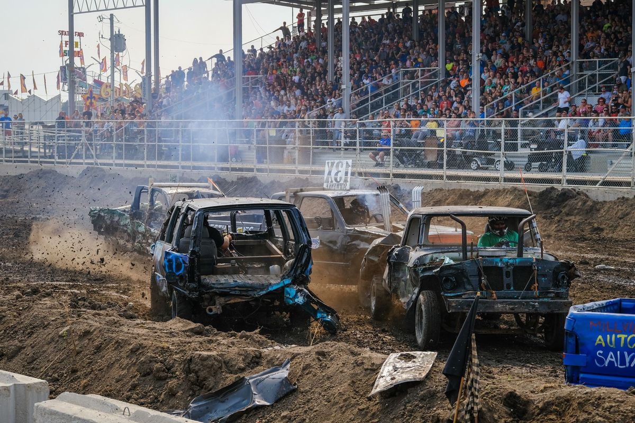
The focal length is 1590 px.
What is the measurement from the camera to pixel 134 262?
1192 inches

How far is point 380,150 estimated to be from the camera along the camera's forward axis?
43.5 meters

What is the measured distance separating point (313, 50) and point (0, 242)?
31.9 meters

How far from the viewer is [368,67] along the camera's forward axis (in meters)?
57.8

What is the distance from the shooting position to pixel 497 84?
147 feet

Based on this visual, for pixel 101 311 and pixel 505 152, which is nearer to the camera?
pixel 101 311

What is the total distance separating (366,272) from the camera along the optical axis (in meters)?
21.4

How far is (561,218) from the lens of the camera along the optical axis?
35.2 m

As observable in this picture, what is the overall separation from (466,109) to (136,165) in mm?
18041

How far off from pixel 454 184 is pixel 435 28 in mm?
18503

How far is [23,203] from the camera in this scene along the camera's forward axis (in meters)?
57.9

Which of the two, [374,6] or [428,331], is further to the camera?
[374,6]

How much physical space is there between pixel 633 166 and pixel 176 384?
2249 centimetres

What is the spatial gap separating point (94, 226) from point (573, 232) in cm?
1044

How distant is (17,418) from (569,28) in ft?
126

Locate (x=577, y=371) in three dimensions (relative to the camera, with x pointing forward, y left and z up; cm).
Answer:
(1141, -187, -115)

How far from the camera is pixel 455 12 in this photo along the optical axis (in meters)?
56.7

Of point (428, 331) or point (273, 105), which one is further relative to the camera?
point (273, 105)

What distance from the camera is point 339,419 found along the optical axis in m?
11.3

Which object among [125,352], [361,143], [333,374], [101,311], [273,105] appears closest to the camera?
[333,374]

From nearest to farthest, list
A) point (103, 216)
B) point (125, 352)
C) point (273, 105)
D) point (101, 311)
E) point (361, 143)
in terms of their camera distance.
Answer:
point (125, 352), point (101, 311), point (103, 216), point (361, 143), point (273, 105)

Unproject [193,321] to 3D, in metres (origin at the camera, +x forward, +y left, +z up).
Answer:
(18.78, 1.46, -1.31)

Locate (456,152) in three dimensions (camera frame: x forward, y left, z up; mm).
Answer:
(39937, -3509, 1485)
